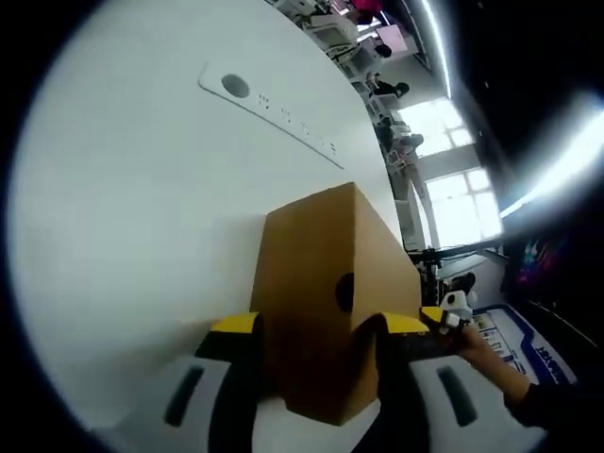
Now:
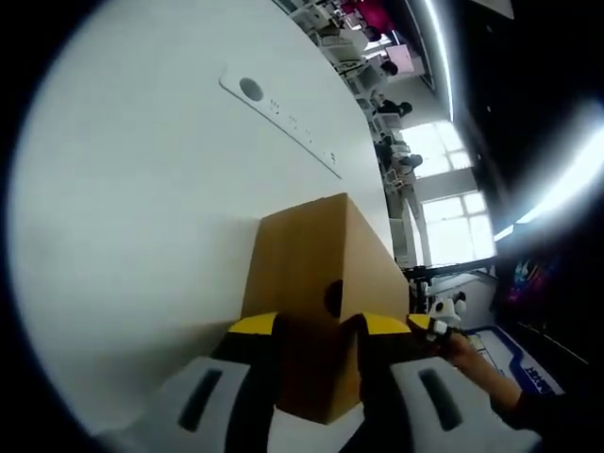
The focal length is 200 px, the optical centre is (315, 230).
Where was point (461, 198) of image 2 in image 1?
[465, 175]
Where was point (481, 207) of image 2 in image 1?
[486, 183]
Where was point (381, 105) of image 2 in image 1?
[377, 86]
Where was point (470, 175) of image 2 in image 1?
[472, 151]
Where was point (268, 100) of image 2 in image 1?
[256, 95]
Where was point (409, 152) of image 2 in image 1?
[409, 132]
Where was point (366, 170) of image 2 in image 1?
[369, 156]
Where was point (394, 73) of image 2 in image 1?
[388, 55]
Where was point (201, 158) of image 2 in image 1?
[185, 172]
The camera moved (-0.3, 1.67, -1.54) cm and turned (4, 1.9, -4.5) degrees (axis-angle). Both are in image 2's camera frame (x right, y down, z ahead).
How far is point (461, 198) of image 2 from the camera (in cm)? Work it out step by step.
In image 1: (465, 175)
Lens distortion: too large to triangulate
Estimated depth ≈ 403.7 cm
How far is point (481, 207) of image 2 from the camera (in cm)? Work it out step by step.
In image 1: (486, 183)
Lens distortion: too large to triangulate
Estimated depth ≈ 375.5 cm
